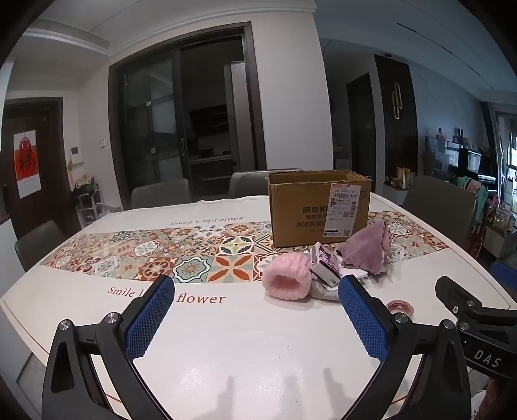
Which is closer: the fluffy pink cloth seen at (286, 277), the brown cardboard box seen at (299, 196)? The fluffy pink cloth, by the look of it.
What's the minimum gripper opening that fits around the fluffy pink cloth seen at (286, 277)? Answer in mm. I'd put it at 74 millimetres.
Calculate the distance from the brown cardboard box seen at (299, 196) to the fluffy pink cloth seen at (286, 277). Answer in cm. About 18.3 centimetres apart.
